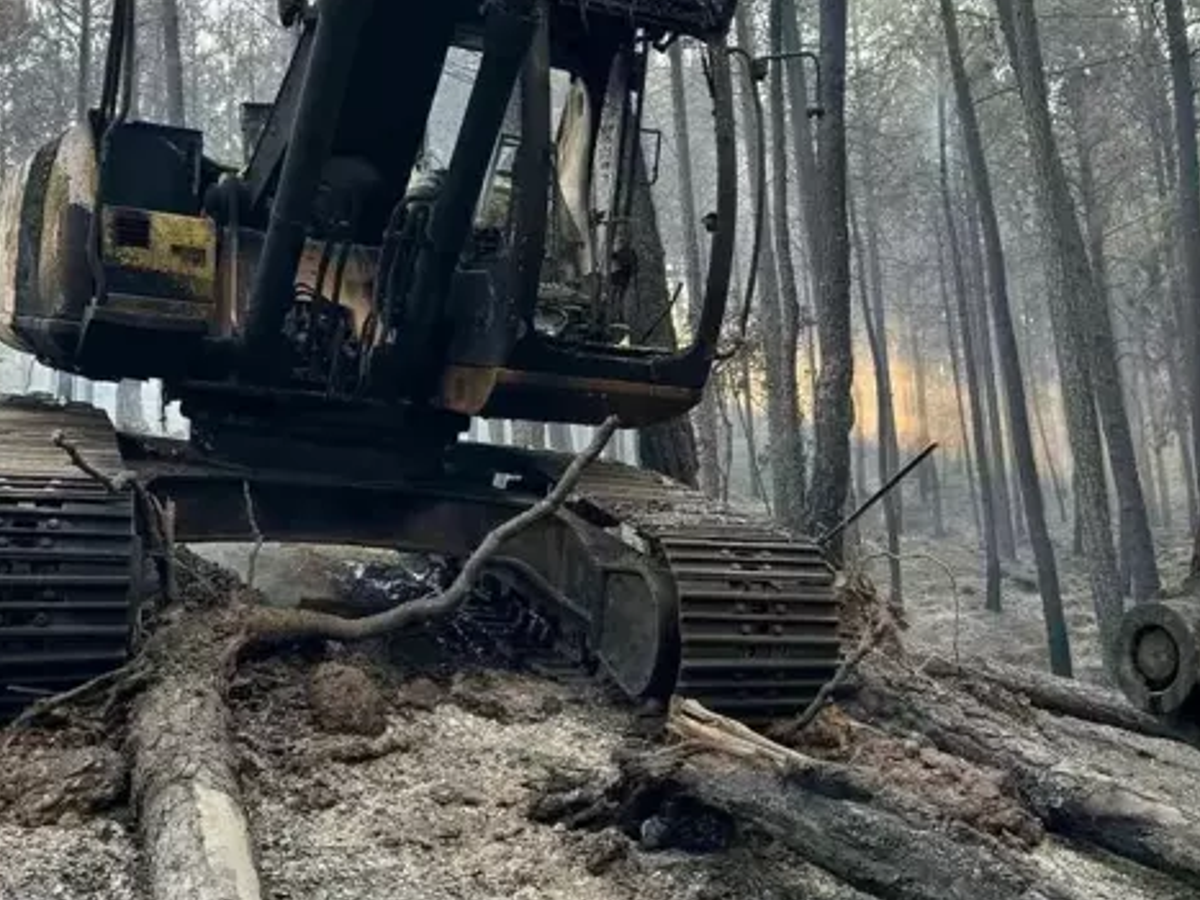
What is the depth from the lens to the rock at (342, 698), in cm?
518.4
